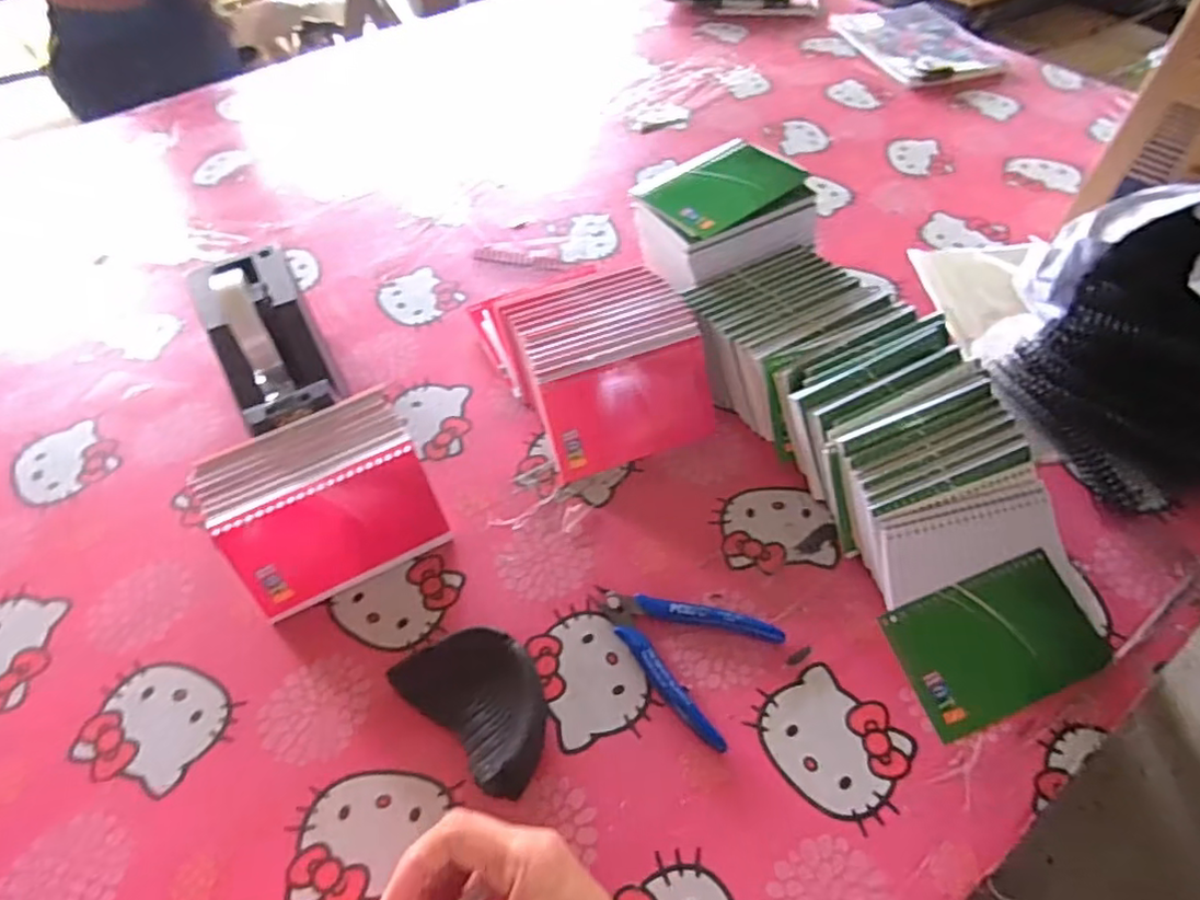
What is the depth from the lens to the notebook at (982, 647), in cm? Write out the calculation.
Edge pixels: (911, 683), (1076, 600)
Actual span across the view ≈ 11.7 cm
Apparent span = √((1076 - 911)² + (683 - 600)²) = 185 px
Focal length ≈ 690 px
Depth = focal length · actual span / apparent span = 690 · 11.7 / 185 = 43.6 cm
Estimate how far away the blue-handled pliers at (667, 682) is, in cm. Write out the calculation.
Edge pixels: (607, 594), (726, 750)
Actual span across the view ≈ 12.5 cm
Apparent span = √((726 - 607)² + (750 - 594)²) = 196 px
Depth = focal length · actual span / apparent span = 690 · 12.5 / 196 = 44.0 cm
